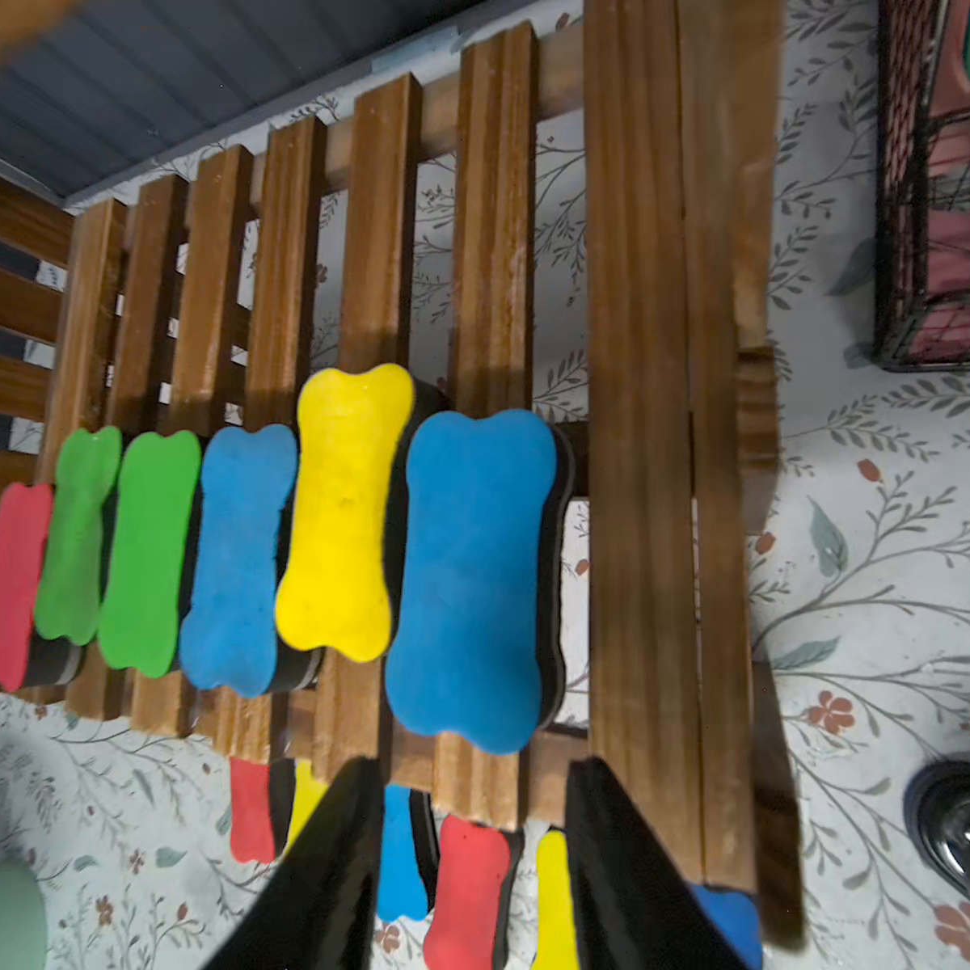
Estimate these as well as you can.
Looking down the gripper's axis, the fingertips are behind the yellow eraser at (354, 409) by 3 inches.
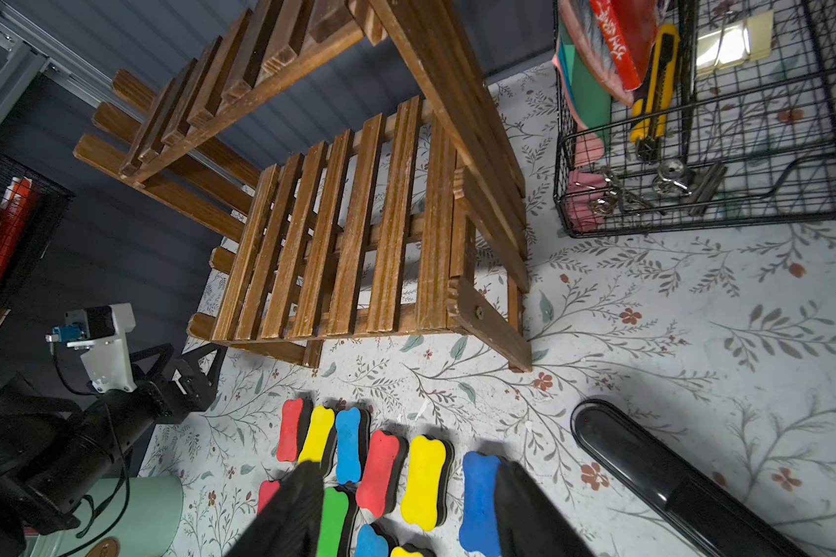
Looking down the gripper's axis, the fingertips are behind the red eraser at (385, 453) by 7 inches.
